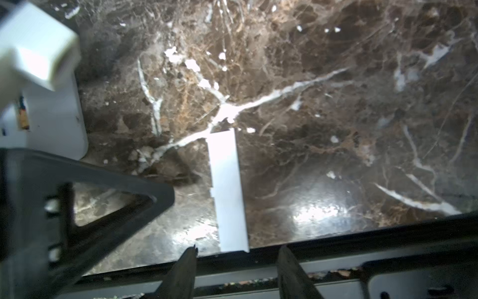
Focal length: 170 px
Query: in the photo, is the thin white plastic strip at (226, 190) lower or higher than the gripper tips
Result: higher
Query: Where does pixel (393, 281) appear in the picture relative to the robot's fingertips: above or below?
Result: below
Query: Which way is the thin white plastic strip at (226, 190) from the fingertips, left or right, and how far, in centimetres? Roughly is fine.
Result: left 1 centimetre
